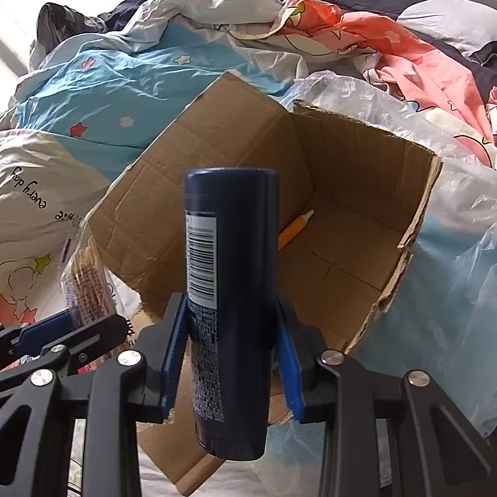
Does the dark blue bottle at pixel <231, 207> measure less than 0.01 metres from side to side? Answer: No.
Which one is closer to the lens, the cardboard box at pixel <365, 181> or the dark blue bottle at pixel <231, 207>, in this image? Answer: dark blue bottle
